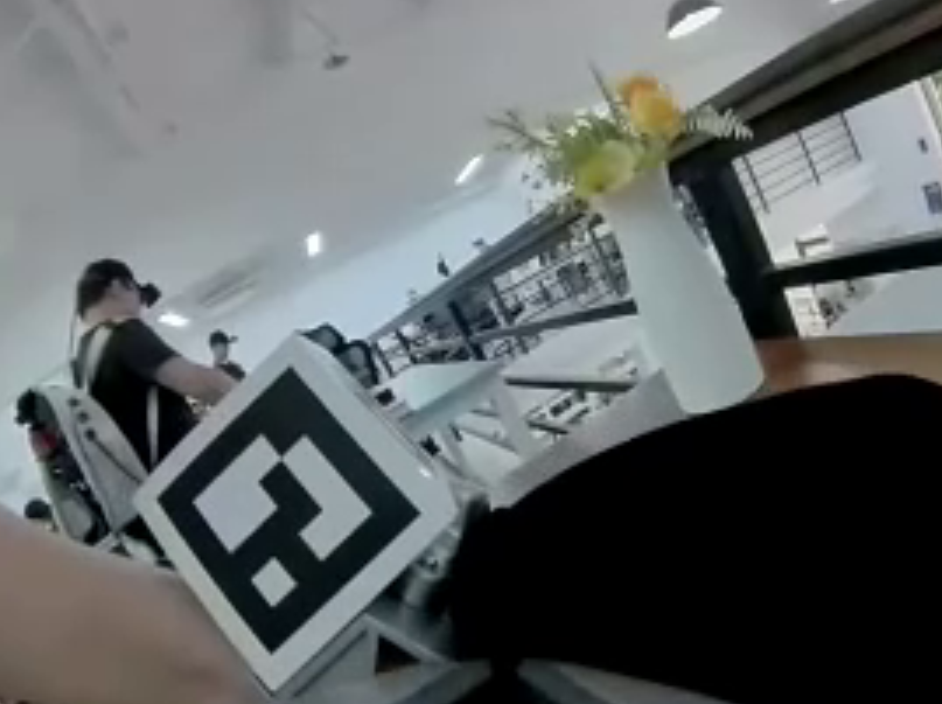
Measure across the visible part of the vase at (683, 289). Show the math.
Actual span ≈ 8.5 cm
Endpoints: (639, 312), (717, 273)
Span in the image = √((717 − 639)² + (312 − 273)²) = 87 px
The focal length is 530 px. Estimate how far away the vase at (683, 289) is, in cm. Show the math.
Depth = focal length × actual span ÷ span in the image = 530 × 8.5 ÷ 87 = 51.8 cm
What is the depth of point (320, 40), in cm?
357.5
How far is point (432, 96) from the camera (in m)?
4.026
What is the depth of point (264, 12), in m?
3.160
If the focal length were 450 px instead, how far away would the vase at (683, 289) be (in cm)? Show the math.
Depth = focal length × actual span ÷ span in the image = 450 × 8.5 ÷ 87 = 44.0 cm
